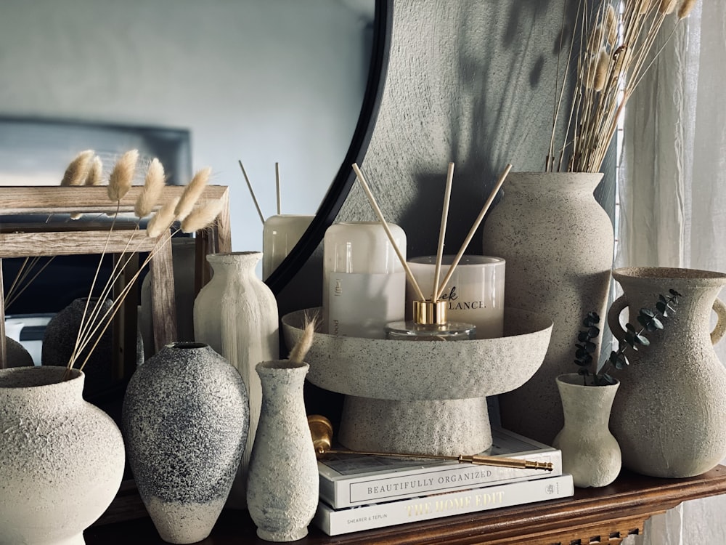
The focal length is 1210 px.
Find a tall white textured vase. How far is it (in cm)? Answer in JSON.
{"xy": [551, 277], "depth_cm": 126.4}
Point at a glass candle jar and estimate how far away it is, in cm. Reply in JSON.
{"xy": [363, 278], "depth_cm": 114.7}
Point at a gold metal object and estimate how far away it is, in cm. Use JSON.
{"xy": [325, 447], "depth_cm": 116.6}
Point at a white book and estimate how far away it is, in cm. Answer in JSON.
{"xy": [439, 504], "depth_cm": 111.1}
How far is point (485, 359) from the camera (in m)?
1.090
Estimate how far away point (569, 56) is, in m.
1.391
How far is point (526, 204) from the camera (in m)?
1.274
